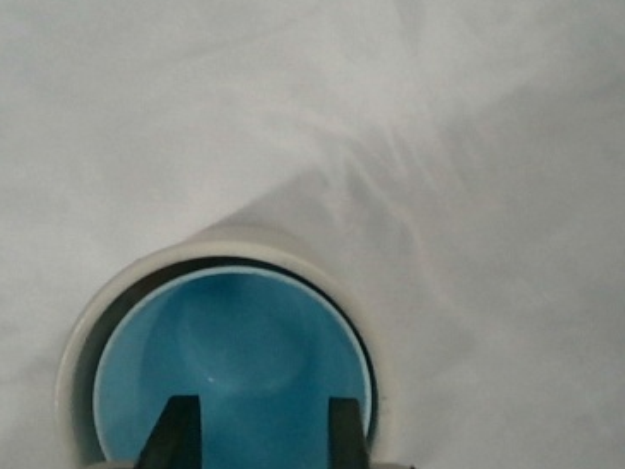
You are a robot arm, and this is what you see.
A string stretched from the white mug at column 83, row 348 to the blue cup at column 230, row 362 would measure eight centimetres.
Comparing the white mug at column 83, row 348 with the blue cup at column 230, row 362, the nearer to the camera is the white mug.
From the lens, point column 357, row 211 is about twenty-six centimetres away.
